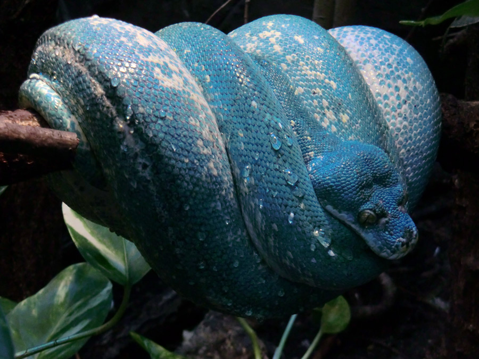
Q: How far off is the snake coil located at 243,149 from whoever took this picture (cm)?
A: It's about 30.3 cm away.
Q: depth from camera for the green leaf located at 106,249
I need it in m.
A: 0.436 m.
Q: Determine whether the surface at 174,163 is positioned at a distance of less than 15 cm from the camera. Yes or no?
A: No
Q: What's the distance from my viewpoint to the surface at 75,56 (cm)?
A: About 30.1 cm from the camera.
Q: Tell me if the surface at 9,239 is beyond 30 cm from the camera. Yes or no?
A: Yes
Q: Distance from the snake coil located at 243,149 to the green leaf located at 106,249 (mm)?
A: About 168 mm.
